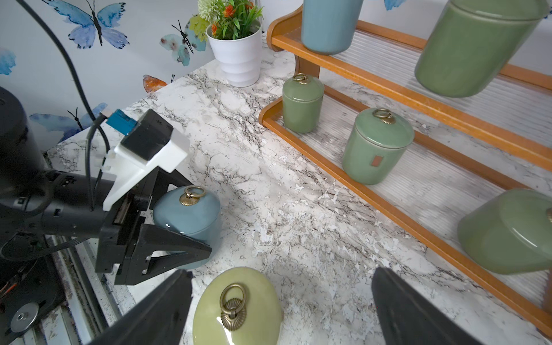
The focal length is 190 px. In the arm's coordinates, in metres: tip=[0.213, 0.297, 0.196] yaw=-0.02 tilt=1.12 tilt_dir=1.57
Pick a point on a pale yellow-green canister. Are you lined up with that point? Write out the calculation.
Pale yellow-green canister: at (236, 308)
Where the gripper would land if lowered straight down: (282, 304)
Error right in the picture ≈ -0.040 m
Error up in the picture ≈ -0.004 m
Picture right, in the arm's axes = (cos(yaw), sin(yaw)) = (cos(-0.02), sin(-0.02)) = (1.000, -0.020)
Picture up, in the arm's axes = (-sin(yaw), cos(yaw)) = (0.020, 1.000)
Move = error right · picture right + error up · picture up = -0.040 · (1.000, -0.020) + (-0.004) · (0.020, 1.000) = (-0.040, -0.003) m
Target = tip + move = (0.213, 0.297) + (-0.040, -0.003) = (0.173, 0.294) m
Distance to move = √((-0.040)² + (-0.003)²) = 0.040 m
Lined up (within 0.02 m)? 0.040 ≥ 0.02, so no
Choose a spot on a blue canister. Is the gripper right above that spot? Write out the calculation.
Blue canister: at (190, 214)
Where the gripper would land if lowered straight down: (282, 304)
Error right in the picture ≈ -0.102 m
Error up in the picture ≈ 0.076 m
Picture right, in the arm's axes = (cos(yaw), sin(yaw)) = (cos(-0.02), sin(-0.02)) = (1.000, -0.020)
Picture up, in the arm's axes = (-sin(yaw), cos(yaw)) = (0.020, 1.000)
Move = error right · picture right + error up · picture up = -0.102 · (1.000, -0.020) + 0.076 · (0.020, 1.000) = (-0.100, 0.078) m
Target = tip + move = (0.213, 0.297) + (-0.100, 0.078) = (0.113, 0.375) m
Distance to move = √((-0.100)² + 0.078²) = 0.127 m
Lined up (within 0.02 m)? 0.127 ≥ 0.02, so no
